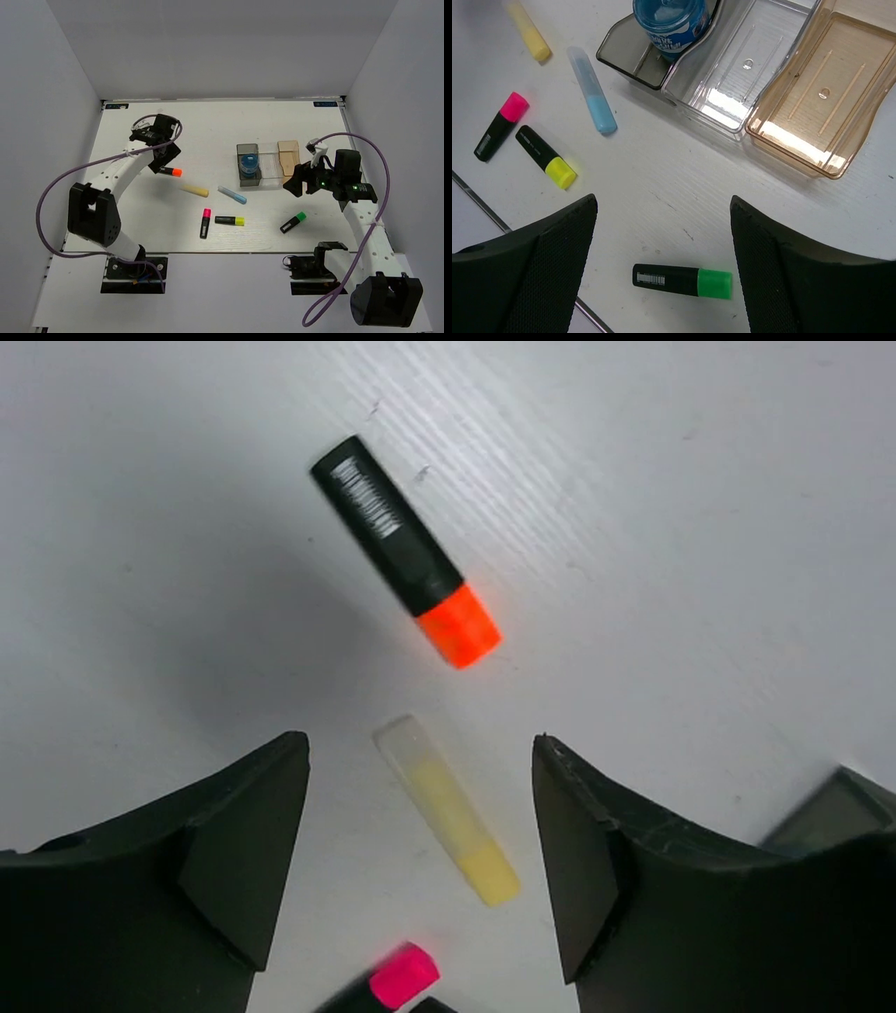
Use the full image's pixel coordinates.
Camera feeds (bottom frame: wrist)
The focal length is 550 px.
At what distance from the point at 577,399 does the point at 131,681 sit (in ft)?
0.756

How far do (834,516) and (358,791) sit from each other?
0.277 metres

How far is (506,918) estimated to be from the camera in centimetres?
32.9

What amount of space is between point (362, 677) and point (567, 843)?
0.168 metres

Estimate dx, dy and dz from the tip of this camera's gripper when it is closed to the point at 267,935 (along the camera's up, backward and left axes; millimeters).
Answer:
(-39, 30, 32)

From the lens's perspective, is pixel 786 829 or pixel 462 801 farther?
pixel 786 829

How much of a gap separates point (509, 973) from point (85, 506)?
1.118ft

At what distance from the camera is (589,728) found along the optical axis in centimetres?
29.3

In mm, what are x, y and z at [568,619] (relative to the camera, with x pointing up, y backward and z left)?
(31, -268, -64)

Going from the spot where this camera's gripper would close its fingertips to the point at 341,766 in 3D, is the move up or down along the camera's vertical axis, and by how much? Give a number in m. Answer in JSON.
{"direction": "down", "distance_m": 0.025}

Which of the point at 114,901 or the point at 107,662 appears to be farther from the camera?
the point at 107,662

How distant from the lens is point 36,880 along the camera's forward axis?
5.1 cm

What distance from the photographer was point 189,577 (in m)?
0.232

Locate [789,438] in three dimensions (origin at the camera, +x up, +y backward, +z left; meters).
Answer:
(0.114, -0.253, -0.165)

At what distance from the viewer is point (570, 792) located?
104mm

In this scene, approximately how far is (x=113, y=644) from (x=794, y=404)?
323mm

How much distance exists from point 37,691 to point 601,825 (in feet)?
0.826

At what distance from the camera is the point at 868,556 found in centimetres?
28.3

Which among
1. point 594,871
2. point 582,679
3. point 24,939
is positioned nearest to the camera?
point 24,939

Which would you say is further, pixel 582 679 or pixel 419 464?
pixel 582 679

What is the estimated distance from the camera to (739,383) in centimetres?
24.1

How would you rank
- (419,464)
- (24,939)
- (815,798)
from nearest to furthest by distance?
(24,939) → (419,464) → (815,798)

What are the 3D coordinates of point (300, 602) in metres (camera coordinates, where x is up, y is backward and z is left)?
(0.036, -0.243, 0.061)

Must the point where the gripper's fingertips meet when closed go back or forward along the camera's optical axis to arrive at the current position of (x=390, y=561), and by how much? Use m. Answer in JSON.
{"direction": "forward", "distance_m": 0.079}

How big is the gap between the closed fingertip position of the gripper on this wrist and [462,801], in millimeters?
144

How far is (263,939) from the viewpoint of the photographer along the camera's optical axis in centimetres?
11.7

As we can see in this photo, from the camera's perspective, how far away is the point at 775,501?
264 mm
